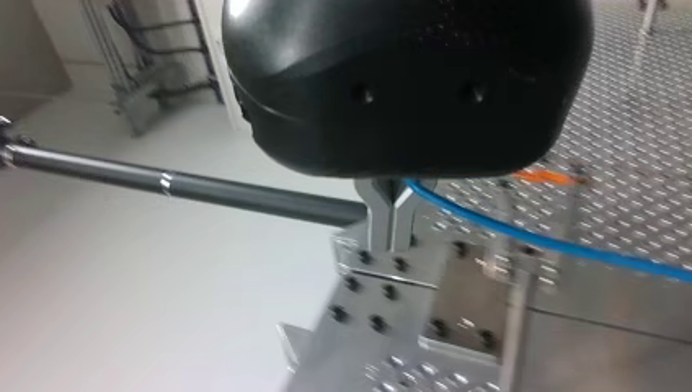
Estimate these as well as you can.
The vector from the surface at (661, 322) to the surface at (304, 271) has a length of 1.14 m.
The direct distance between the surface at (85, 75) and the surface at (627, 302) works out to 2.68 m.
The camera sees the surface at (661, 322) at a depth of 0.33 m.
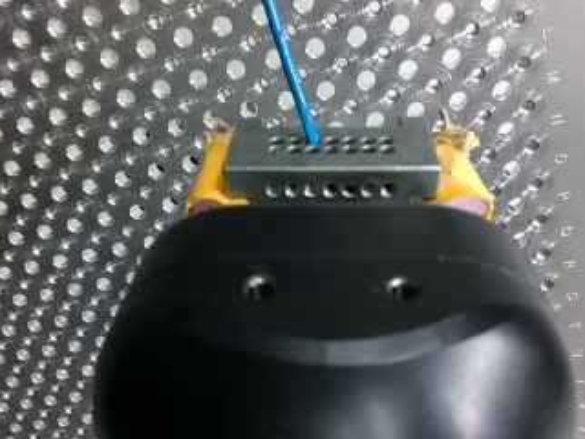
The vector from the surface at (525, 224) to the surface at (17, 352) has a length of 0.33 m.
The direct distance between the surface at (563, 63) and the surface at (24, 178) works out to 0.29 m.
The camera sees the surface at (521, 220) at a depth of 0.28 m.
